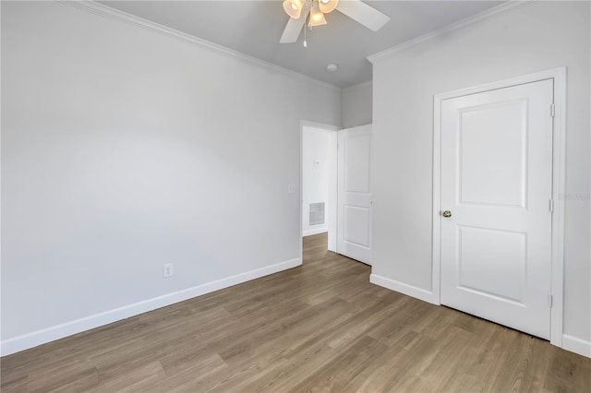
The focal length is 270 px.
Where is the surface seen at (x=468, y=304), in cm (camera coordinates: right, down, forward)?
(162, 101, 251)

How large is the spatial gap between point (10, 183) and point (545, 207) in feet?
13.2

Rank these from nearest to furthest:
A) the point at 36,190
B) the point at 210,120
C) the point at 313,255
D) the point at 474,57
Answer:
1. the point at 36,190
2. the point at 474,57
3. the point at 210,120
4. the point at 313,255

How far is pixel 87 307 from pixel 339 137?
3667 millimetres

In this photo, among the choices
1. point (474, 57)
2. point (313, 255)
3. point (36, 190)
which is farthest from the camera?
point (313, 255)

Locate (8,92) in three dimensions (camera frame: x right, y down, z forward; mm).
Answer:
(-2068, -749, 1939)

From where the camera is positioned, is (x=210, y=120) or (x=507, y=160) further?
(x=210, y=120)

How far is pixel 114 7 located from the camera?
2.27m

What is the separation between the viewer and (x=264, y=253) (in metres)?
3.49

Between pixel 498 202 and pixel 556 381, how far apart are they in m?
1.28

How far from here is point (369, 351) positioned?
1.99 meters

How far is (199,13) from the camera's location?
236cm

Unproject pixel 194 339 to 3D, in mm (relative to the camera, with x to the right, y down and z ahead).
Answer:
(-809, 1149, 2152)

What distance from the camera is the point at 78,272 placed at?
224 cm

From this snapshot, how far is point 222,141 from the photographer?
3035 millimetres

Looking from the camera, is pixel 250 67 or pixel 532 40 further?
pixel 250 67

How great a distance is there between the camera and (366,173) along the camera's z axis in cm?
389

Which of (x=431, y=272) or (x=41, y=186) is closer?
(x=41, y=186)

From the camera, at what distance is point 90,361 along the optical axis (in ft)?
6.25

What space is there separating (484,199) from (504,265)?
0.58m

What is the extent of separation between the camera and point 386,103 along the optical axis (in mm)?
3068

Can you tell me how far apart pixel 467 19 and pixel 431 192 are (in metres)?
1.57

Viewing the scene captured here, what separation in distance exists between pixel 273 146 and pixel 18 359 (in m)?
2.96
